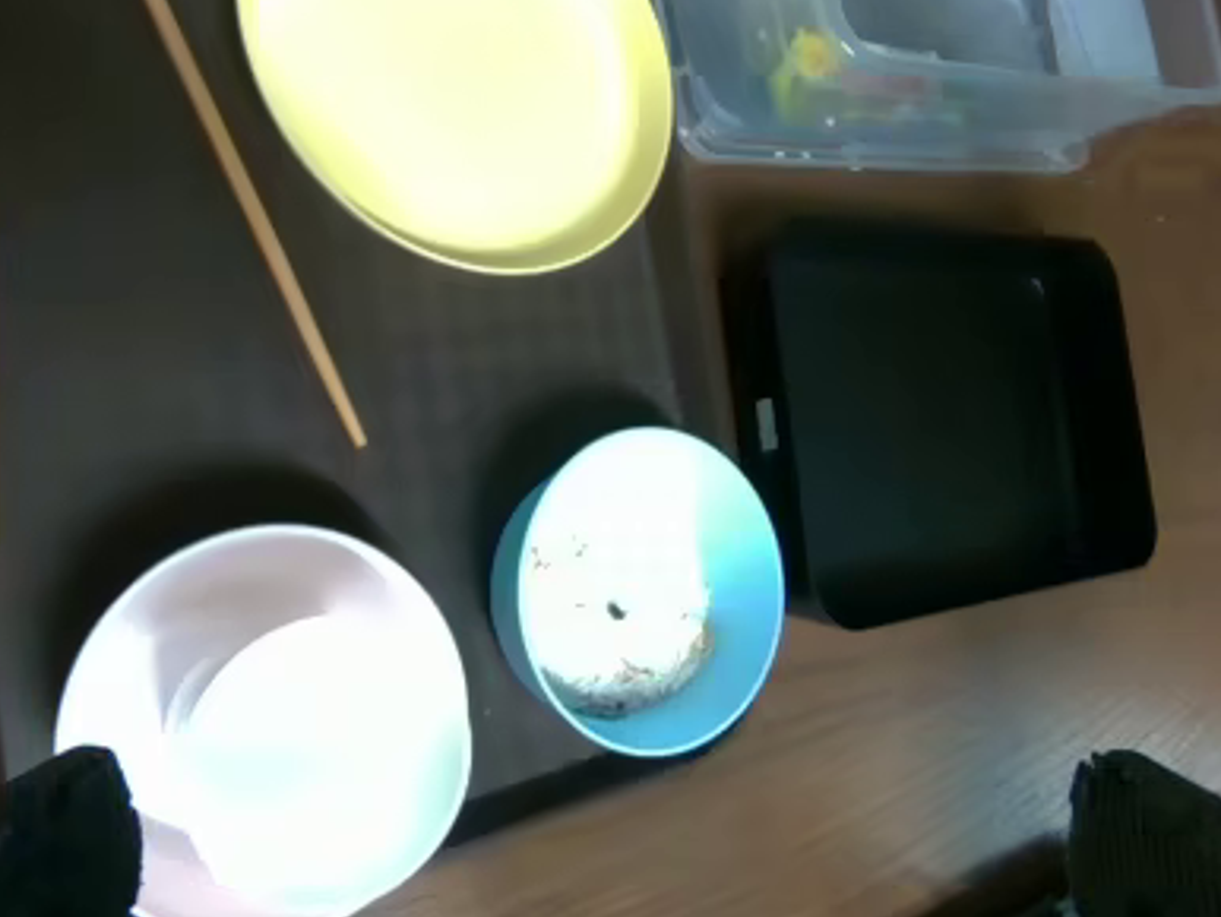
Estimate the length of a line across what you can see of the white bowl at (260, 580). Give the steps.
True size ≈ 12.3 cm
Edge pixels: (186, 548), (356, 909)
Size in the image = √((356 - 186)² + (909 - 548)²) = 399 px
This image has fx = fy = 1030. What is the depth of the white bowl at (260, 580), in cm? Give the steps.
Distance = focal length · true size / size in the image = 1030 · 12.3 / 399 = 31.8 cm
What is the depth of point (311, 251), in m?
0.372
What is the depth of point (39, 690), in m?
0.309
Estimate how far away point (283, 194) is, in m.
0.369
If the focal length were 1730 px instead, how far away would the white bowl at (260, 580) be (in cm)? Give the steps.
Distance = focal length · true size / size in the image = 1730 · 12.3 / 399 = 53.3 cm
